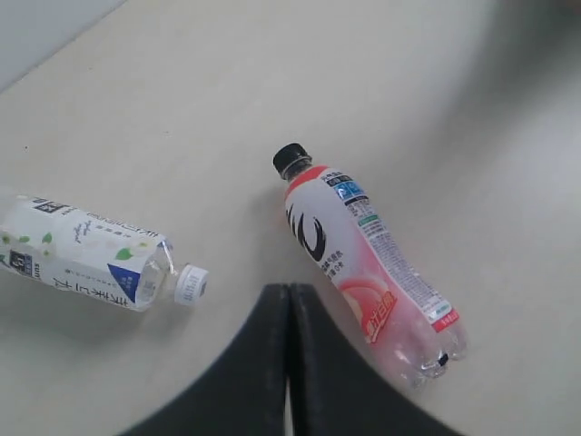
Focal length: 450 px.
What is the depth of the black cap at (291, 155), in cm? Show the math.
Actual size ≈ 2.9 cm
Endpoints: (274, 166), (303, 149)
Size in the image = √((303 - 274)² + (166 - 149)²) = 34 px
Distance from the camera = focal length × actual size / size in the image = 450 × 2.9 / 34 = 38.4 cm
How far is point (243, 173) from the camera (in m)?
0.42
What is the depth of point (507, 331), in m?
0.36
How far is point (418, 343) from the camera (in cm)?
29.7
